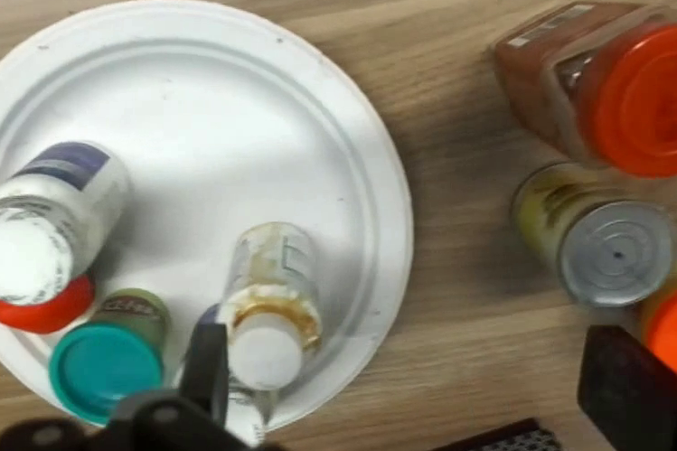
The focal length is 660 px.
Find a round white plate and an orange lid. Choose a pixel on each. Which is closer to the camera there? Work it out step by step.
Round white plate: at (245, 131), depth ≈ 30.3 cm
Orange lid: at (662, 88), depth ≈ 19.0 cm
Compare the depths: 19.0 < 30.3
Answer: orange lid
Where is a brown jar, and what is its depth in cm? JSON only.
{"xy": [623, 79], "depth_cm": 19.1}
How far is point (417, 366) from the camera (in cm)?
35.0
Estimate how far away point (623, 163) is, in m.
0.201
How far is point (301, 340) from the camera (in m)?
0.250
